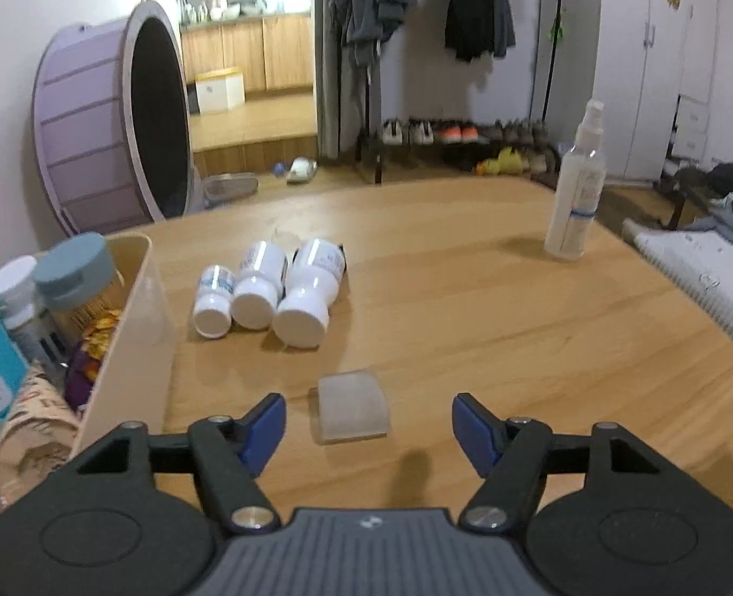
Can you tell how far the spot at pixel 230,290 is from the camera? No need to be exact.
25 cm.
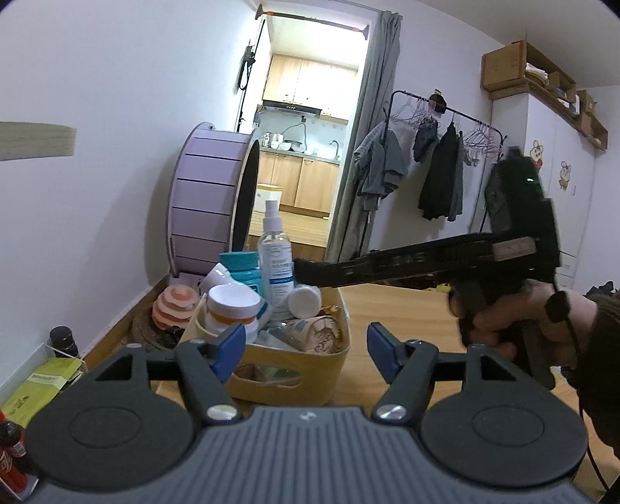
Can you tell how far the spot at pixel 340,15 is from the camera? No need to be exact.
179 cm.
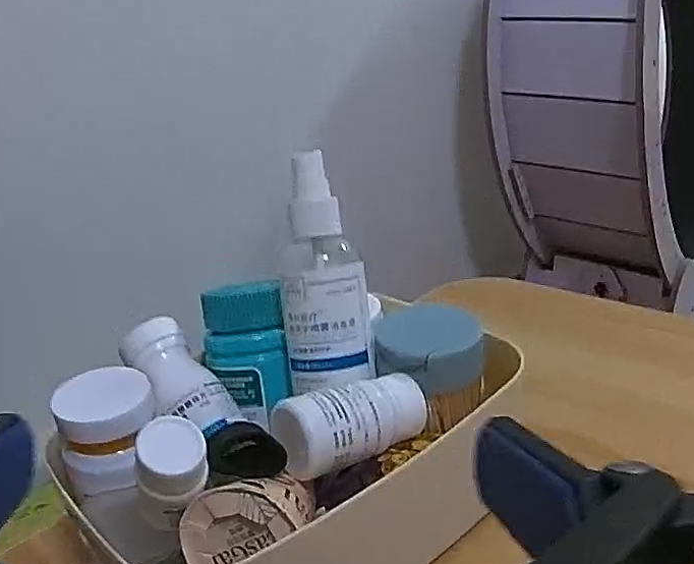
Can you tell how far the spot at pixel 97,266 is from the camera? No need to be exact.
89 cm.
